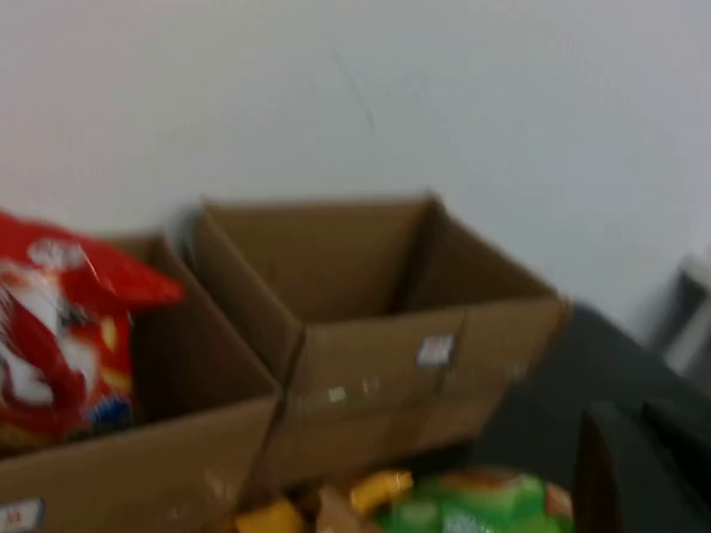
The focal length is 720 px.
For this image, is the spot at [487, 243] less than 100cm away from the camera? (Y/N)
Y
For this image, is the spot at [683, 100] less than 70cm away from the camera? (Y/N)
N
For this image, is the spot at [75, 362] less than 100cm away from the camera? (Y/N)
Y
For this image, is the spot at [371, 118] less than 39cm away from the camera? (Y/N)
N
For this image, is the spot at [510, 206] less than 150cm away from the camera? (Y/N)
Y
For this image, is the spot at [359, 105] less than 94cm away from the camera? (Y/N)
Y
